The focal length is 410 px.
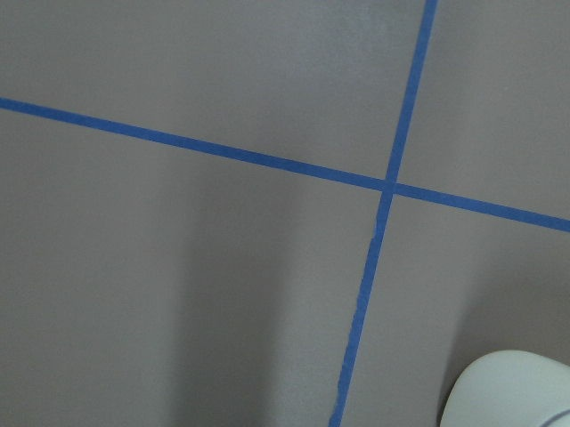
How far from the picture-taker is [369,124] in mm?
360

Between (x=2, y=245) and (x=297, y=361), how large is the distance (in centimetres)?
29.2

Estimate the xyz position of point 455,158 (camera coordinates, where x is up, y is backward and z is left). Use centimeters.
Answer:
(4.6, -35.5, -14.6)

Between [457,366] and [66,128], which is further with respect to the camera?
[66,128]

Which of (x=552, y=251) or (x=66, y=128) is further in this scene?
(x=66, y=128)

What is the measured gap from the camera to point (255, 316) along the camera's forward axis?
1.201 ft

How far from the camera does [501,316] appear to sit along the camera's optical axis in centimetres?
35.2

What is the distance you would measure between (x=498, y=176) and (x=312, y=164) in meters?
0.160

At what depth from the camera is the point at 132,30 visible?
374 millimetres

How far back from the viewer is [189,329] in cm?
37.0

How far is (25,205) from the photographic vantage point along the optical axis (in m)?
0.380

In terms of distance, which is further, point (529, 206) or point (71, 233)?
point (71, 233)

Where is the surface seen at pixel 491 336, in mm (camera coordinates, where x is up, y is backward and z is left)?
(-107, -353, -176)

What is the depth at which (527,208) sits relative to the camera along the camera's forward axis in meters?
0.351

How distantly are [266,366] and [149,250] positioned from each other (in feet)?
0.487

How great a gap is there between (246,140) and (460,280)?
0.732 feet

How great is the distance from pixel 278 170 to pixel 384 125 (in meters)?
0.100

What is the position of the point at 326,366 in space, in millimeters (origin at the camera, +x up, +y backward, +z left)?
(-136, -362, -35)

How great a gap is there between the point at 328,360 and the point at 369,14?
12.05 inches

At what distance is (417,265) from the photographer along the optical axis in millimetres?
357

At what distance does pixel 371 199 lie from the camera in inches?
14.16
